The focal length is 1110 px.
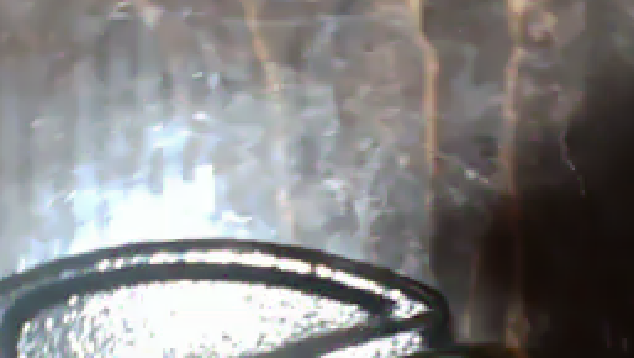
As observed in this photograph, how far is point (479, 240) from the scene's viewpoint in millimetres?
279

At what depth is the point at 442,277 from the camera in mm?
278

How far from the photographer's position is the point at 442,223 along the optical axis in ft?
0.917

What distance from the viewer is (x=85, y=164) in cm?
27.5

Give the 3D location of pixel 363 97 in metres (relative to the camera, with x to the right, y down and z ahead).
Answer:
(0.011, -0.020, 0.282)

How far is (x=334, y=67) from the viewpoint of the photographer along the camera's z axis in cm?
28.2

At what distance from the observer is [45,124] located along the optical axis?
0.905 ft

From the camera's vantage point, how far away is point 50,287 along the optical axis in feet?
0.858

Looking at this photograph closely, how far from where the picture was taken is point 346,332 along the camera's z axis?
0.860ft

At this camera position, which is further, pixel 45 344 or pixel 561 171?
pixel 561 171

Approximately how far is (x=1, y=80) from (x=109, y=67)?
27 mm

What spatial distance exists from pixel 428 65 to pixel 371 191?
0.112ft

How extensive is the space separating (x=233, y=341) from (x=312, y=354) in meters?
0.019

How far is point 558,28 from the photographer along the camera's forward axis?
28.7cm

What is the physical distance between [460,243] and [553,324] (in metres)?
0.031

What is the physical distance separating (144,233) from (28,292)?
32mm

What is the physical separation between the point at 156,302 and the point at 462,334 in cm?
7.6

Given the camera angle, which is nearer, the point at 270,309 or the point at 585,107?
the point at 270,309

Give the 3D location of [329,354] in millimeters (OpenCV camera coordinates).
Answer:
(3, 41, 262)

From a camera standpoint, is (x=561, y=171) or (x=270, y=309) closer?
(x=270, y=309)

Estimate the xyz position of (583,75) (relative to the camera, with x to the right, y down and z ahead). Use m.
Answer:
(0.065, -0.025, 0.286)
